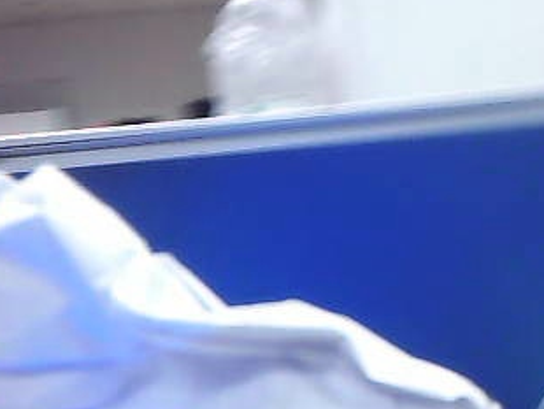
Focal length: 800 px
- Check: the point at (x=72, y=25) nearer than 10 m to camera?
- yes
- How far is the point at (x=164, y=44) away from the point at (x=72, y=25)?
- I get 0.54 m.
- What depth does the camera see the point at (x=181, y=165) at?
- Close to 0.50 m.
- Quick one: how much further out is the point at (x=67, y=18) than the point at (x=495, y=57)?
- It's 3.55 m farther away.
